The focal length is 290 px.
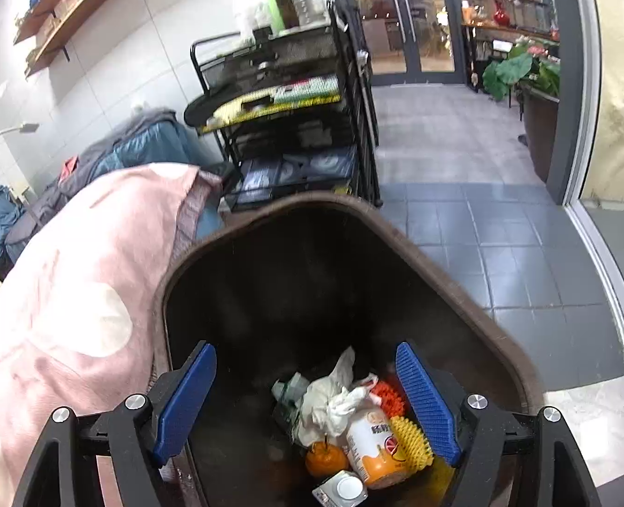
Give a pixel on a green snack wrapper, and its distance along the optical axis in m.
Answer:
(288, 394), 0.374 m

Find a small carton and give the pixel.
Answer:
(340, 494)

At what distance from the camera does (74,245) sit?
240 millimetres

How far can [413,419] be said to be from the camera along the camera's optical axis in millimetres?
328

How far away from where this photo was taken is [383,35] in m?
2.986

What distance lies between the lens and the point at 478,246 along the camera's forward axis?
0.992 metres

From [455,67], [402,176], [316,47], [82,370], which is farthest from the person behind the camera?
[455,67]

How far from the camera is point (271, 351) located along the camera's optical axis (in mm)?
390

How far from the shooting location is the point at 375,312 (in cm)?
31.1

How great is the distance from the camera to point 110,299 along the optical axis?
189 mm

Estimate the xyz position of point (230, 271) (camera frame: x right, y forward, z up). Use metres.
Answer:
(-0.082, 0.283, -0.018)

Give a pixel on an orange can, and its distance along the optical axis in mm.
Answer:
(374, 450), 270 mm

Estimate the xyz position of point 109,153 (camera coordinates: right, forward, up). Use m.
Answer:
(-0.688, 0.759, 0.358)

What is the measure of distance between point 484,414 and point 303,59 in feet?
2.141

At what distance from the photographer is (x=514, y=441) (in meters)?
0.052

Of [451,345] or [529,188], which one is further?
[529,188]

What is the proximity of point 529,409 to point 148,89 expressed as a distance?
1.581 meters

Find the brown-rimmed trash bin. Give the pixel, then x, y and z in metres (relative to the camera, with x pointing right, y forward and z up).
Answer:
(455, 287), at (0.094, 0.170, -0.021)

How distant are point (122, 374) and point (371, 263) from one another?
226mm

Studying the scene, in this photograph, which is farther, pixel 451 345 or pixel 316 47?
pixel 316 47

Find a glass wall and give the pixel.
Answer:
(623, 194)

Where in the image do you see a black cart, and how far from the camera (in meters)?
[293, 124], 0.659 meters

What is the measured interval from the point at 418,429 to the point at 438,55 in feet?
14.015
